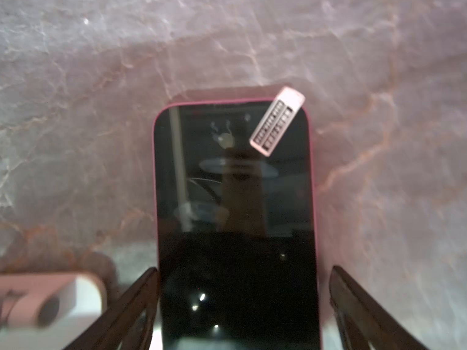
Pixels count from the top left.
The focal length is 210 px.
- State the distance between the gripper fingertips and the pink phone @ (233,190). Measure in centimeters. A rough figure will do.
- 4 cm
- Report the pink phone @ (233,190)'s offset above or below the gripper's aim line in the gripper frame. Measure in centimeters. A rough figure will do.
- 4 cm up
